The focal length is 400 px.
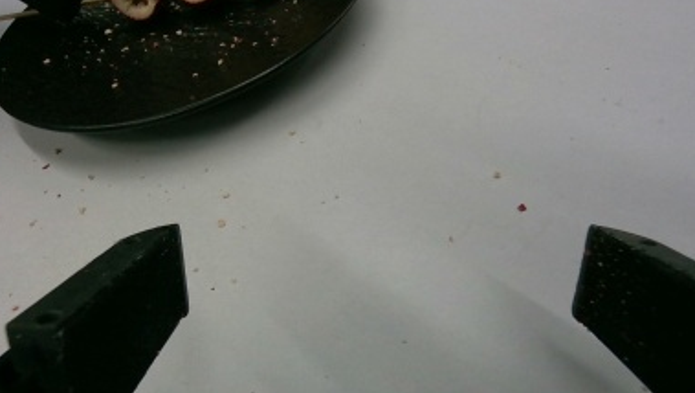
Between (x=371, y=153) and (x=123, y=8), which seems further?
(x=123, y=8)

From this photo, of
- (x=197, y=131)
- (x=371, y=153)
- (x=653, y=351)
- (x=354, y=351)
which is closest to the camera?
(x=653, y=351)

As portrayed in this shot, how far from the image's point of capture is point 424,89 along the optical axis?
0.576 ft

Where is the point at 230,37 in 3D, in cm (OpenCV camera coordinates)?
(-6.2, -8.3, 20.8)

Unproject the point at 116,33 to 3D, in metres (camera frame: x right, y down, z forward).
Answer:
(-0.135, -0.095, 0.231)

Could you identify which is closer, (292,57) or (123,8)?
(292,57)

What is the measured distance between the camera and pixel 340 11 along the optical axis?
18.0 cm

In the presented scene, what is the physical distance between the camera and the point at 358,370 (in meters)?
0.11

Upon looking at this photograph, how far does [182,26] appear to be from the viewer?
0.23 m

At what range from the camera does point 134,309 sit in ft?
0.23

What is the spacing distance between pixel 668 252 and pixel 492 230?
60 millimetres

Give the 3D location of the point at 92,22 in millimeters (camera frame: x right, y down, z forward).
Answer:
(-155, -105, 240)

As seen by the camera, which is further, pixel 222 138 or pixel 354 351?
pixel 222 138

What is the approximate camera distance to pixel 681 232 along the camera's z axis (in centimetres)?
12.0

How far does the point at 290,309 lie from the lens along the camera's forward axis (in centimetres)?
12.5

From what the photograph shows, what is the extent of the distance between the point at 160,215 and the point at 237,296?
5.3 centimetres

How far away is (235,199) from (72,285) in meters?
0.09

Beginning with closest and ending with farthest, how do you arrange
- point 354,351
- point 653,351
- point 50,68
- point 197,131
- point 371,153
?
point 653,351 → point 354,351 → point 371,153 → point 197,131 → point 50,68

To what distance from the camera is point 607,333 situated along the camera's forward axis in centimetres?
7.9

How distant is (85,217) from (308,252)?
0.10 m

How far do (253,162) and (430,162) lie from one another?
72 mm

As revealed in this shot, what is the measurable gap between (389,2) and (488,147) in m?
0.12

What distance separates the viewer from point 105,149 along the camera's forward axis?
18.5 cm
